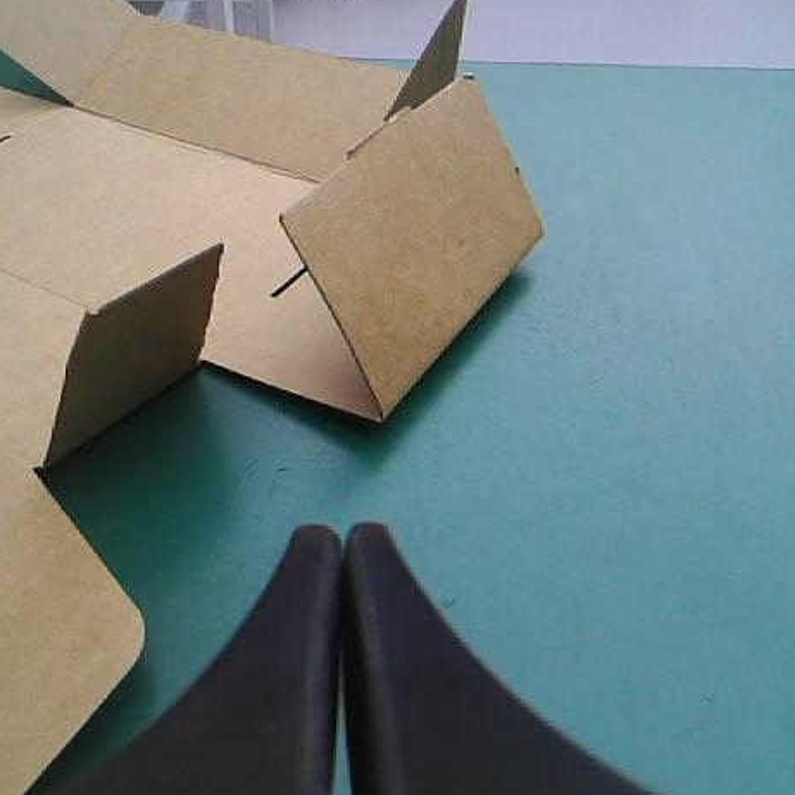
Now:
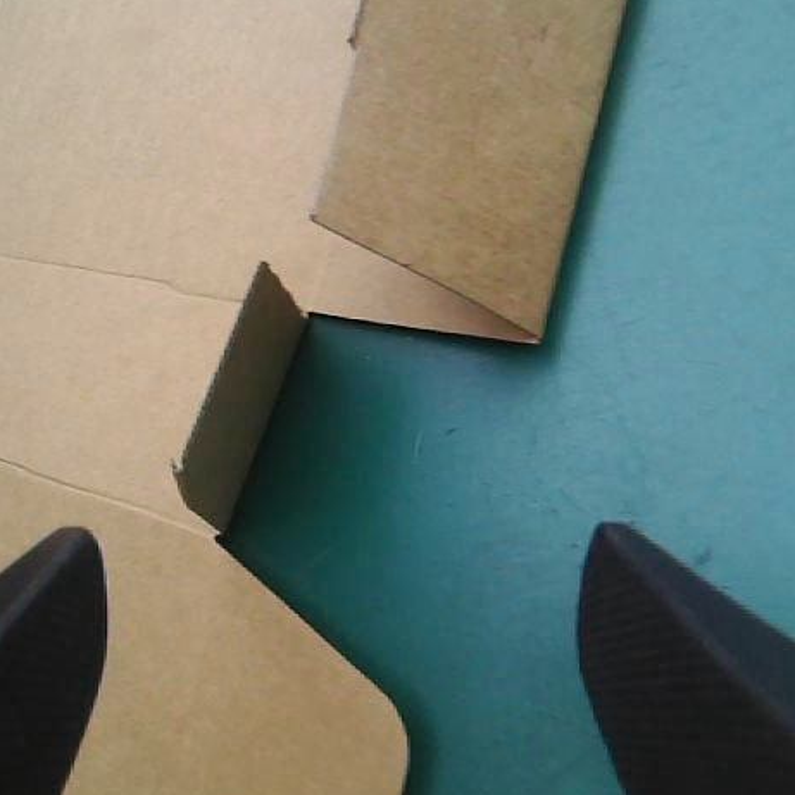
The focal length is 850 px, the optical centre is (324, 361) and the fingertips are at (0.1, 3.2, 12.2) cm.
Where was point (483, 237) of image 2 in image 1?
[378, 319]
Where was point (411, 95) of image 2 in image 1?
[371, 207]
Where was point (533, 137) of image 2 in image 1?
[431, 291]
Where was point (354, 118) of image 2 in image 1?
[333, 189]
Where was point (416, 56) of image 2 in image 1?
[383, 190]
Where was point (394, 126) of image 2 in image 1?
[354, 213]
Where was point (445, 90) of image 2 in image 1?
[391, 222]
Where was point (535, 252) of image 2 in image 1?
[404, 358]
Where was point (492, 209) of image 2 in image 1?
[390, 309]
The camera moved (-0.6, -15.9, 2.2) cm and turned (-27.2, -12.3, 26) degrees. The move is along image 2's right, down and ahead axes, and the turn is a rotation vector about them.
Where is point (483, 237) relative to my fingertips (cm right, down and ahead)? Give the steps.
Same point in image 1: (378, 319)
Lens distortion: small
Without the rotation = (378, 319) rotated by (27.2, 12.3, -26) degrees = (454, -199)
Shift in y = -199 - 237 = -436 px
Pixels from centre = -199 - 361 = -560 px
Depth = (focal length × move down - pixels from centre × move ahead) / shift = (850 × (-15.9) - (-560) × 2.2) / (-436) = (-13515 - (-1232)) / (-436) = -12283 / (-436) = 28.2 cm
Right of the camera = (x - centre x) × depth / focal length = (483 - 324) × 28.2 / 850 = 5.3 cm
Down from the camera = (y - centre y) × depth / focal length = (237 - 361) × 28.2 / 850 = -4.1 cm
Offset = (right, down, depth) - fingertips = (5.3, -4.1, 28.2) - (0.1, 3.2, 12.2) = (5.2, -7.3, 16.0) cm
Would closing now pinch that exact spot? no
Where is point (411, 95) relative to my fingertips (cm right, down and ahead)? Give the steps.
Same point in image 1: (371, 207)
Lens distortion: small
Without the rotation = (371, 207) rotated by (27.2, 12.3, -26) degrees = (387, -344)
Shift in y = -344 - 95 = -439 px
Pixels from centre = -344 - 361 = -705 px
Depth = (focal length × move down - pixels from centre × move ahead) / shift = (850 × (-15.9) - (-705) × 2.2) / (-439) = (-13515 - (-1551)) / (-439) = -11964 / (-439) = 27.3 cm
Right of the camera = (x - centre x) × depth / focal length = (411 - 324) × 27.3 / 850 = 2.8 cm
Down from the camera = (y - centre y) × depth / focal length = (95 - 361) × 27.3 / 850 = -8.5 cm
Offset = (right, down, depth) - fingertips = (2.8, -8.5, 27.3) - (0.1, 3.2, 12.2) = (2.7, -11.7, 15.1) cm
Would closing now pinch that exact spot? no
